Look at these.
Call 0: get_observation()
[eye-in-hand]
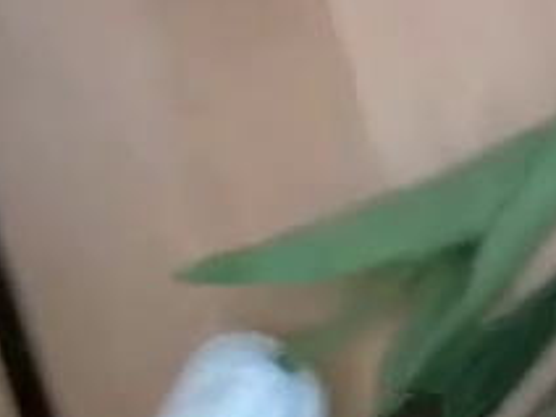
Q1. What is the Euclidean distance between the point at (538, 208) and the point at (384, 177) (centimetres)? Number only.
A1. 4.0

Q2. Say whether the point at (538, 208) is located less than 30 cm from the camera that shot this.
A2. yes

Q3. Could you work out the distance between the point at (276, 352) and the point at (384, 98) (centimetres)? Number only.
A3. 6.2

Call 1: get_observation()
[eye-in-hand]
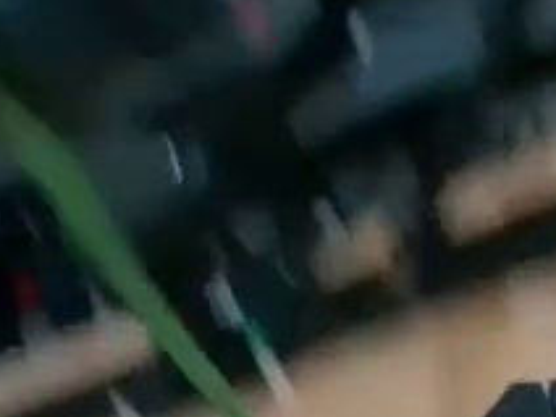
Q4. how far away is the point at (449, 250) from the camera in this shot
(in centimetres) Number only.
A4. 54.4

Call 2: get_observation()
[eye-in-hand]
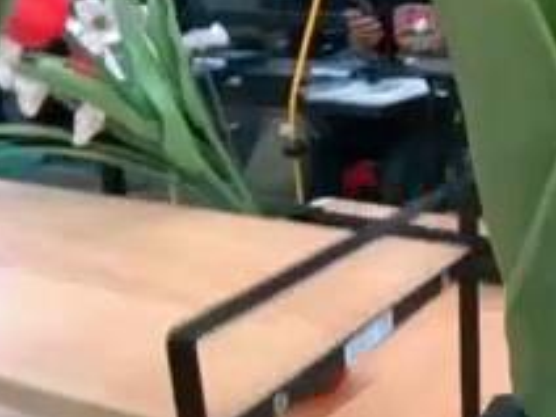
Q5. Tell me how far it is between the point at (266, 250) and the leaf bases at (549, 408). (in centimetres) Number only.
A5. 33.2

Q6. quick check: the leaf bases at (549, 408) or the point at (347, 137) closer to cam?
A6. leaf bases at (549, 408)

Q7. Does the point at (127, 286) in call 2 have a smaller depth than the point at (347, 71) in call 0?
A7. no

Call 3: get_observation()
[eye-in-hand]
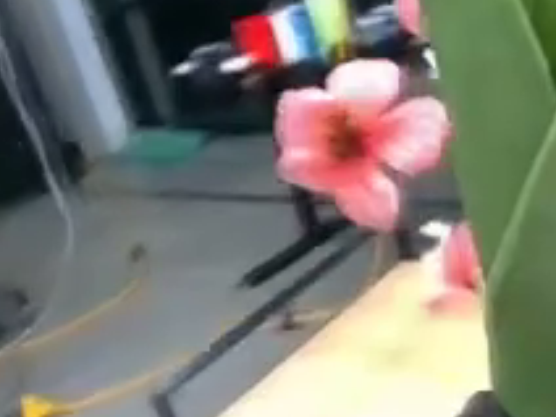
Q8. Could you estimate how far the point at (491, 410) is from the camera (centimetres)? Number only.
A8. 9.3

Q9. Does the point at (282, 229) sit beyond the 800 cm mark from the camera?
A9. no

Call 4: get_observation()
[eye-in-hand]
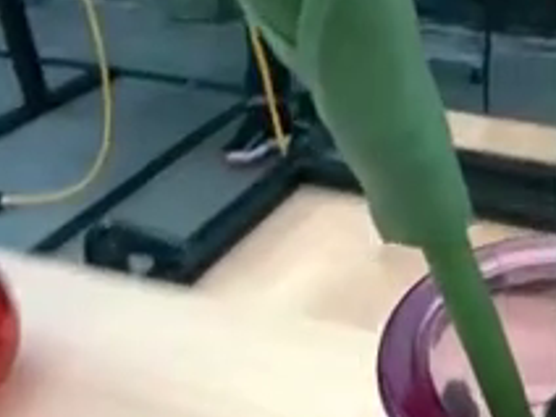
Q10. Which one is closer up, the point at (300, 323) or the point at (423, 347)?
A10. point at (423, 347)

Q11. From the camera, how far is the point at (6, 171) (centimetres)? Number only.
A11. 274.1

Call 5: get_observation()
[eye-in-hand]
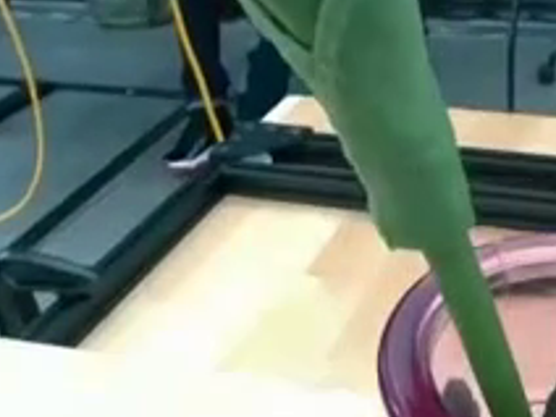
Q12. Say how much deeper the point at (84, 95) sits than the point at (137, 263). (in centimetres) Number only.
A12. 261.4

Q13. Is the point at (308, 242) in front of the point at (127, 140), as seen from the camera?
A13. yes

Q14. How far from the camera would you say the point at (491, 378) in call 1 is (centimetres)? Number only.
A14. 44.1

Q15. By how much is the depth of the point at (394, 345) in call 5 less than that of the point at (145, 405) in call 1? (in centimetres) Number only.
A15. 53.3

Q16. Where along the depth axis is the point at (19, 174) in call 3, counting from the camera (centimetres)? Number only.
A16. 409.6

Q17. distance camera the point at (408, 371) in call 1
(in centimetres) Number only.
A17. 49.2

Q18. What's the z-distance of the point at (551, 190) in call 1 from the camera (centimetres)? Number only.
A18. 55.8

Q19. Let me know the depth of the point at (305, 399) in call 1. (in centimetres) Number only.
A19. 52.2

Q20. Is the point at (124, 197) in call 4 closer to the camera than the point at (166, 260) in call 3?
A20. yes

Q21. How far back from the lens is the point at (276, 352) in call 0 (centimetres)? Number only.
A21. 18.3

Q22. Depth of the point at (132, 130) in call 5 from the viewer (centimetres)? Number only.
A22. 289.7

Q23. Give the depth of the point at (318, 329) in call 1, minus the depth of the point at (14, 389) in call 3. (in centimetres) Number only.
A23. -264.3

